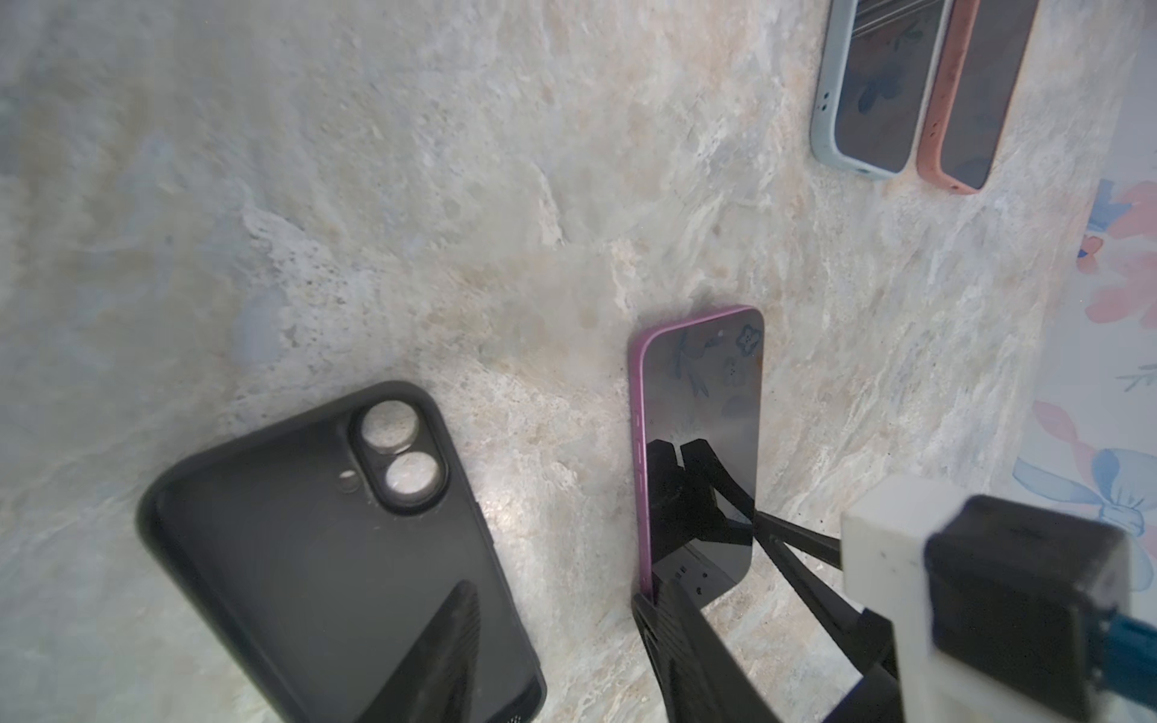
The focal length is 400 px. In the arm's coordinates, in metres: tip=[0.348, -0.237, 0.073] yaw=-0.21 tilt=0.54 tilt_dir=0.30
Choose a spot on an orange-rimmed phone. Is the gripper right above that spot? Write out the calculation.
Orange-rimmed phone: pixel (990, 26)
Going straight down, the gripper lands at: (485, 486)
Gap right in the image ~ 0.283 m
Gap up in the image ~ 0.195 m
Image right, in the arm's axes = (cos(yaw), sin(yaw)) = (cos(-0.21), sin(-0.21)) = (0.978, -0.208)
Image up, in the arm's axes = (-sin(yaw), cos(yaw)) = (0.208, 0.978)
Move = gap right * image right + gap up * image up = 0.283 * (0.978, -0.208) + 0.195 * (0.208, 0.978) = (0.317, 0.132) m
New position = tip + move = (0.348, -0.237) + (0.317, 0.132) = (0.665, -0.105) m
Length of the move = sqrt(0.317**2 + 0.132**2) = 0.343 m
Lined up (within 0.02 m)? 0.343 >= 0.02, so no
